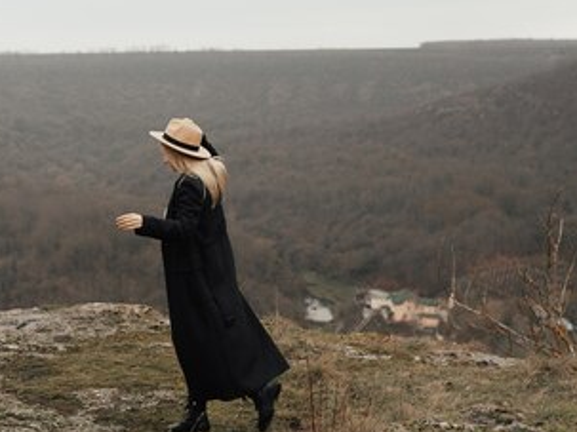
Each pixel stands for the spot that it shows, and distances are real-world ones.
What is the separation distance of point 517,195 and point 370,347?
7724 centimetres

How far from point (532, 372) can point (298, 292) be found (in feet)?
200

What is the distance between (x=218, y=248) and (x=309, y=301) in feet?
198

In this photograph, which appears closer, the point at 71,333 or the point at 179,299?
the point at 179,299

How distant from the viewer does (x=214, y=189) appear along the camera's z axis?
561 cm

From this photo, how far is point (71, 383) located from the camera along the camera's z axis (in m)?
6.83

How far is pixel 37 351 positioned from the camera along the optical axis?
26.1 ft

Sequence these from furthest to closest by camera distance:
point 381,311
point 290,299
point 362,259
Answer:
point 362,259, point 290,299, point 381,311

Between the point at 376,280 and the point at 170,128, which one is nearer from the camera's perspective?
the point at 170,128

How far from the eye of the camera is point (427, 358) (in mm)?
8158

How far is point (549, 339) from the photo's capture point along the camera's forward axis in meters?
8.56

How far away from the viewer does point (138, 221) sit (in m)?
4.98

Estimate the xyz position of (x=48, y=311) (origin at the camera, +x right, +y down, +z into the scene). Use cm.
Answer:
(-322, 129, 1001)

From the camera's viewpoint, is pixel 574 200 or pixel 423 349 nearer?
pixel 423 349

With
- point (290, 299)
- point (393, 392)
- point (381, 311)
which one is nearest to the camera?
point (393, 392)

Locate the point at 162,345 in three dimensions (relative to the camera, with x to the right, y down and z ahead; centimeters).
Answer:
(-140, 143, 841)

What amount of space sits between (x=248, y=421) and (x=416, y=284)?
64.0 meters

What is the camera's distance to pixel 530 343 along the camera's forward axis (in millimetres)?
8220

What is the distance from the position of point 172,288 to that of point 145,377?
6.10 ft

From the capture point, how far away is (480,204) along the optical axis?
264 feet

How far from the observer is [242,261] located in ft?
239

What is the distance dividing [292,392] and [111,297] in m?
62.1

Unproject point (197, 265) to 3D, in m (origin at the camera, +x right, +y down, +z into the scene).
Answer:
(-0.67, 0.36, 5.58)
